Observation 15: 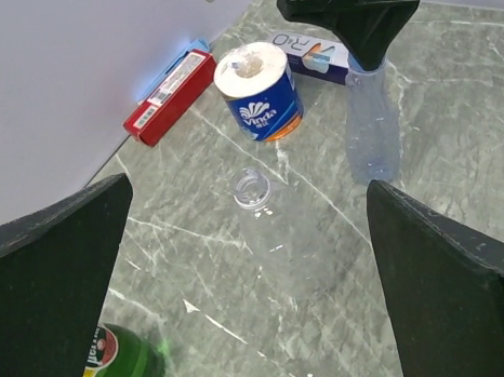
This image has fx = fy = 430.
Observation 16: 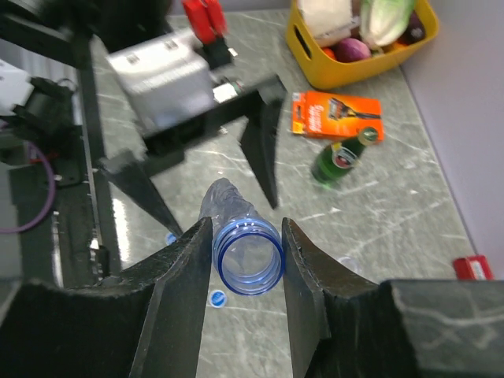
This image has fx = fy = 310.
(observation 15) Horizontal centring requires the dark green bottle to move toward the right.
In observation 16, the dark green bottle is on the right.
